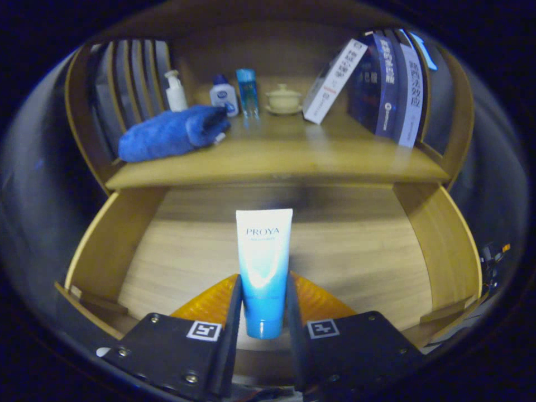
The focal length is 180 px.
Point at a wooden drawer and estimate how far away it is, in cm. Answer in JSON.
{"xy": [127, 246], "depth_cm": 23.9}
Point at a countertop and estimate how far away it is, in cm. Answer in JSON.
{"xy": [283, 159], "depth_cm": 21.6}
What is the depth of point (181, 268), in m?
0.237
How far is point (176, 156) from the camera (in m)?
0.249
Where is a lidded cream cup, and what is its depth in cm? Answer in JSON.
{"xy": [283, 99], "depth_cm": 32.3}
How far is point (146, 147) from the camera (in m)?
0.214
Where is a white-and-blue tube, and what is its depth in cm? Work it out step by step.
Location: (263, 262)
Endpoints: (239, 274), (288, 274)
Size in pixels = 288 - 239 = 49 px
True size ~ 3.6 cm
Distance = focal length * true size / size in pixels = 180 * 3.6 / 49 = 13.2 cm
